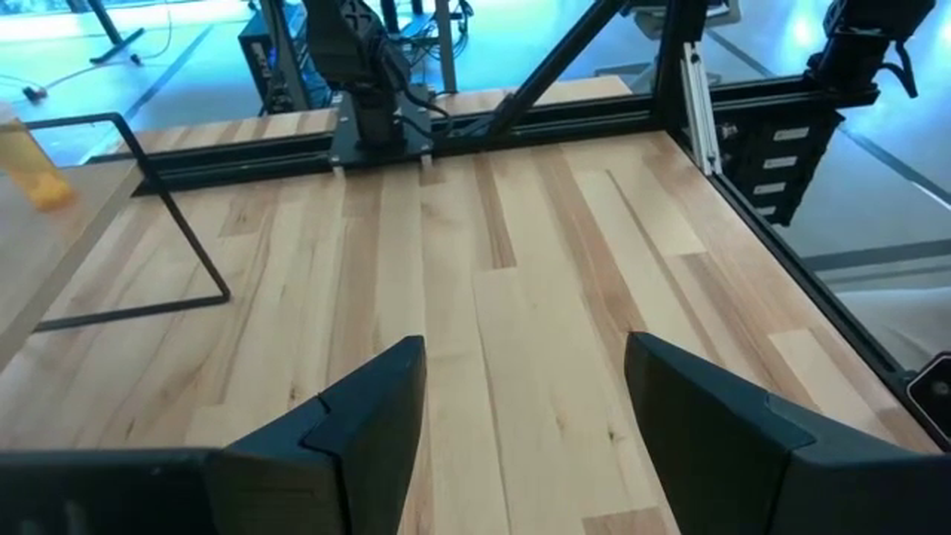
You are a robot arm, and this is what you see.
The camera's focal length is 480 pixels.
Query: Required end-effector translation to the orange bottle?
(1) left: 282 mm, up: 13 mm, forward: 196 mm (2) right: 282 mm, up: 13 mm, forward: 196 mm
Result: (1) left: 282 mm, up: 13 mm, forward: 196 mm
